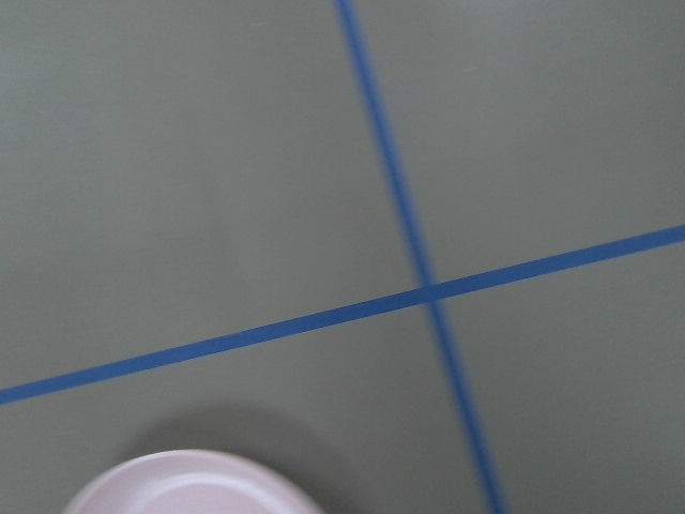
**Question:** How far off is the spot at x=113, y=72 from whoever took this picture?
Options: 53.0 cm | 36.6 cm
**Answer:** 36.6 cm

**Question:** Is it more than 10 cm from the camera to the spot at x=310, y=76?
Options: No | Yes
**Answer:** Yes

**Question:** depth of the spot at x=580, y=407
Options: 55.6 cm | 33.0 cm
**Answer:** 33.0 cm

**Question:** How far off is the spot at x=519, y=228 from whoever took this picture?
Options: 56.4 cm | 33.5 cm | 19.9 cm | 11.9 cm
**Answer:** 33.5 cm

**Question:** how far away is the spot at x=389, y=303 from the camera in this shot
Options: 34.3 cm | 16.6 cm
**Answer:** 34.3 cm

